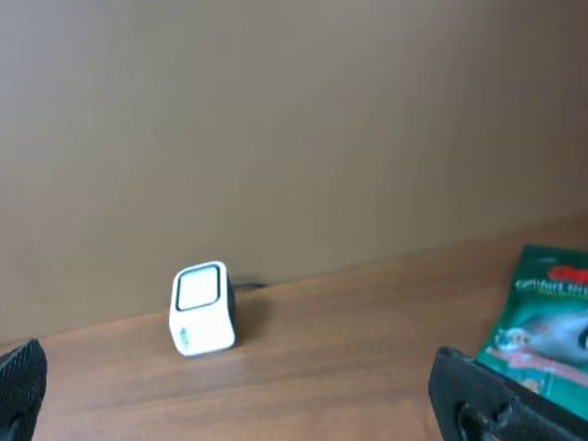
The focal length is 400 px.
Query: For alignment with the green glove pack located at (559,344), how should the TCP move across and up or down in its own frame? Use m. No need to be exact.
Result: Move 0.31 m right and 0.20 m down.
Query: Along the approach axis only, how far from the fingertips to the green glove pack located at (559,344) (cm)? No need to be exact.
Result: Approximately 23 cm.
